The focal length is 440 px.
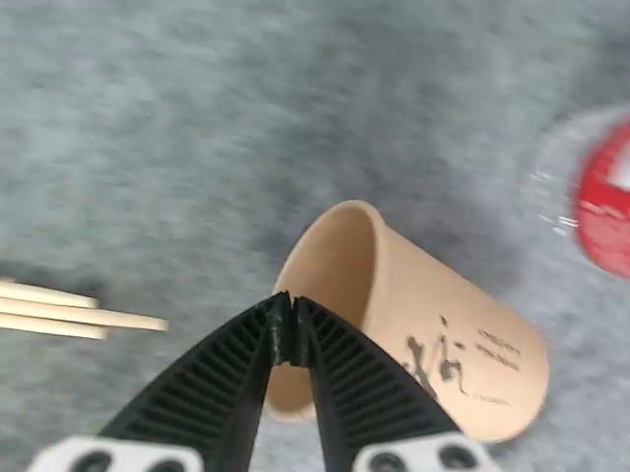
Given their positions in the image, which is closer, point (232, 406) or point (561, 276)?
point (232, 406)

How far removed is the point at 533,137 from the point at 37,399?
23.0 cm

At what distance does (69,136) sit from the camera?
16.0cm

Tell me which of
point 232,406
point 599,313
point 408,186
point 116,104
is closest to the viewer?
point 232,406

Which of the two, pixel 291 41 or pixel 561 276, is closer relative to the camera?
pixel 291 41

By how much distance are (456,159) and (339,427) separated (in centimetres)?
12.9

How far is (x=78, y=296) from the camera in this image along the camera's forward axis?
0.168 metres

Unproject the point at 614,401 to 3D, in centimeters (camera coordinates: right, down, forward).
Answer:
(14.7, 8.4, 22.5)

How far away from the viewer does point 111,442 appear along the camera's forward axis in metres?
0.074

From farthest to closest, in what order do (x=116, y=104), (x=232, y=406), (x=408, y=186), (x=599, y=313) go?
(x=599, y=313)
(x=408, y=186)
(x=116, y=104)
(x=232, y=406)

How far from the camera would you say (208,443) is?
0.264ft

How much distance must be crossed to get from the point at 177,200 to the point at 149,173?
14 millimetres

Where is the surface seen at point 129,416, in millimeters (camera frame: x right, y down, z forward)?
(-36, 33, 82)

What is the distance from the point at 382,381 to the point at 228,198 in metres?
0.103

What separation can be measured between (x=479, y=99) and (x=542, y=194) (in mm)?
50

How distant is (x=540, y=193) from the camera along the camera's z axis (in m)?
0.191

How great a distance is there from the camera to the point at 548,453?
22.6cm

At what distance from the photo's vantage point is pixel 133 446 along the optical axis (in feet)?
0.243

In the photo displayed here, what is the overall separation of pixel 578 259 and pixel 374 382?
0.494ft

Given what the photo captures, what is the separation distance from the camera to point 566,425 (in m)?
0.224

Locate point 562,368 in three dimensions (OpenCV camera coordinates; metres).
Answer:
(0.115, 0.064, 0.215)

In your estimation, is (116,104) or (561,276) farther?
(561,276)

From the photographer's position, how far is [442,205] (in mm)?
186
